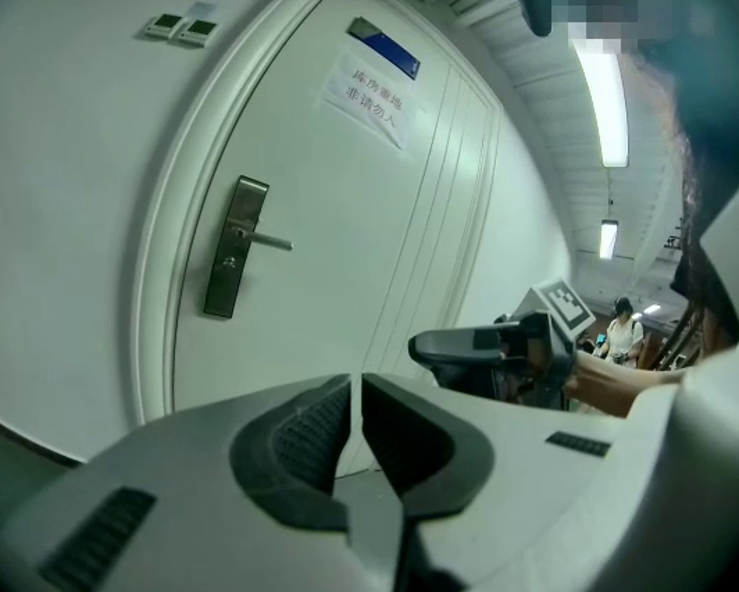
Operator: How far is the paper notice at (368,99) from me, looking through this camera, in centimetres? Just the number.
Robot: 46.9
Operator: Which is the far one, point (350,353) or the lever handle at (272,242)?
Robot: point (350,353)
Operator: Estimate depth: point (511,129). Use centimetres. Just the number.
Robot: 93.8
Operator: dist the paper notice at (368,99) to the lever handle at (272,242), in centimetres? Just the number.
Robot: 51.8
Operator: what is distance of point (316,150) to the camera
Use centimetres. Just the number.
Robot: 44.8
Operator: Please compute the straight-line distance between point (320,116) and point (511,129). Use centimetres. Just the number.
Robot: 127.5
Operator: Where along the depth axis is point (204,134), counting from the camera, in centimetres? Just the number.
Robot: 29.3
